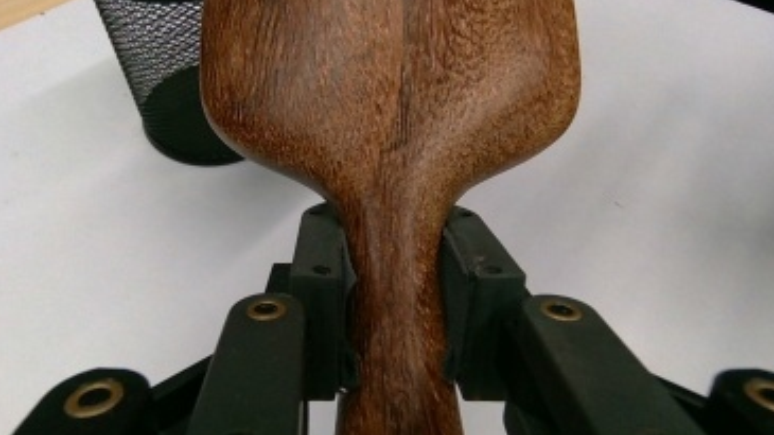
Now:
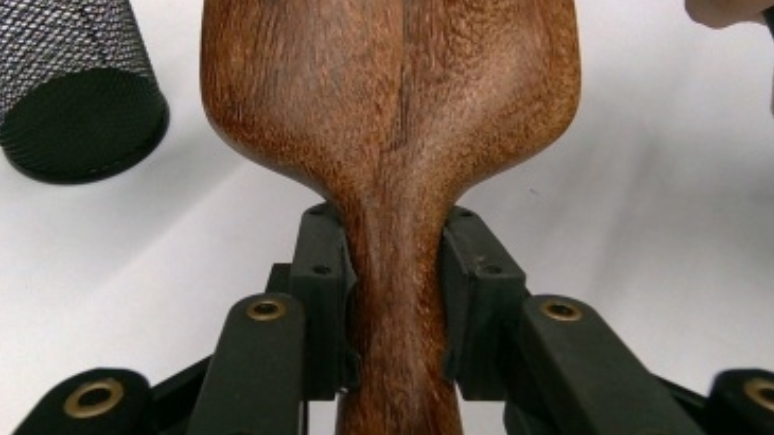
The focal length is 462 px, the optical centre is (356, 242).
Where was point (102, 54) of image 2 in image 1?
hidden
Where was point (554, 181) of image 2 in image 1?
[637, 196]
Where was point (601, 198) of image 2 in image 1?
[681, 215]
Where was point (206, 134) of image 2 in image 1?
hidden
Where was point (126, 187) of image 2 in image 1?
[253, 170]
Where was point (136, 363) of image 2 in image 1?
hidden
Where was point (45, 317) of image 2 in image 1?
[192, 277]
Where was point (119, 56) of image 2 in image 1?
hidden
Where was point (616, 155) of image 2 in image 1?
[695, 176]
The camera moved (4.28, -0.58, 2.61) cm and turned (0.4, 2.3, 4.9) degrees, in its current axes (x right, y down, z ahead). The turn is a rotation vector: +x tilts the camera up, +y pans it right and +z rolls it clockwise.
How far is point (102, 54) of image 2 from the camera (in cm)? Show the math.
In image 1: hidden, so can't triangulate
Depth ≈ 19.4 cm
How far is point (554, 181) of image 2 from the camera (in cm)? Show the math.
In image 1: (637, 196)
Lens distortion: small
Corrected for the turn = (637, 196) rotated by (-0.4, -2.3, -4.9) degrees = (607, 178)
Disparity in x = 607 - 554 = 53 px
Pixels from centre = 607 - 356 = 251 px
Depth = (focal length × move right - pixels from centre × move ahead) / disparity = (462 × 4.28 - 251 × 2.61) / 53 = (1977.36 - 655.11) / 53 = 1322.25 / 53 = 24.9 cm
